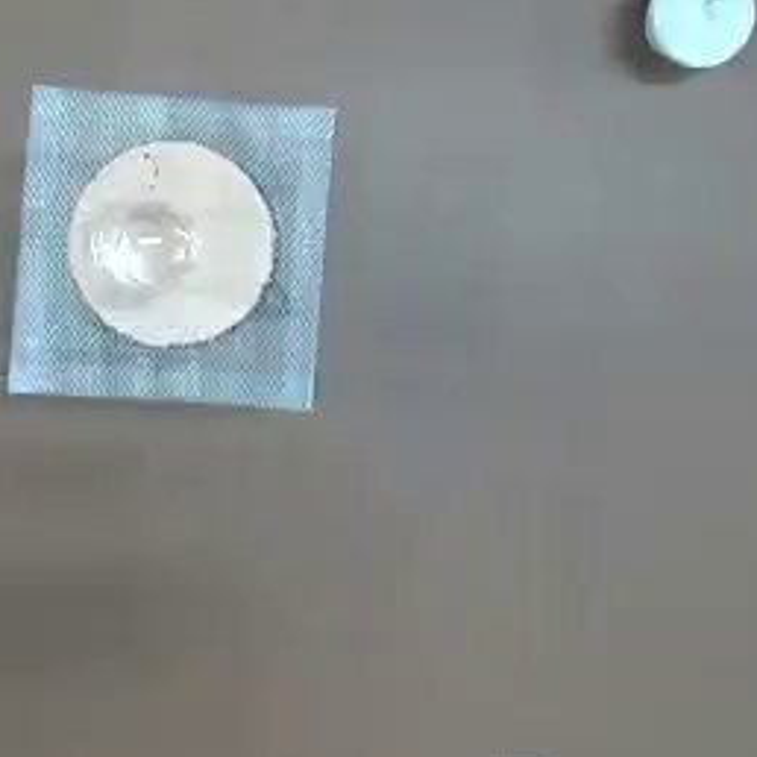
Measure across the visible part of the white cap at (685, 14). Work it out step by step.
Actual size ≈ 5.2 cm
Edge pixels: (646, 14), (755, 14)
Size in the image = 755 - 646 = 109 px
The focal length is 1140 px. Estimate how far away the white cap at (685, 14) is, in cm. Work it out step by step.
Distance from the camera = focal length × actual size / size in the image = 1140 × 5.2 / 109 = 54.4 cm
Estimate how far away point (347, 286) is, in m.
0.594
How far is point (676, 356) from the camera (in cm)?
59.5
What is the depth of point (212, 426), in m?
0.599
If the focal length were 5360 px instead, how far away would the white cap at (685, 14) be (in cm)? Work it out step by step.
Distance from the camera = focal length × actual size / size in the image = 5360 × 5.2 / 109 = 255.7 cm
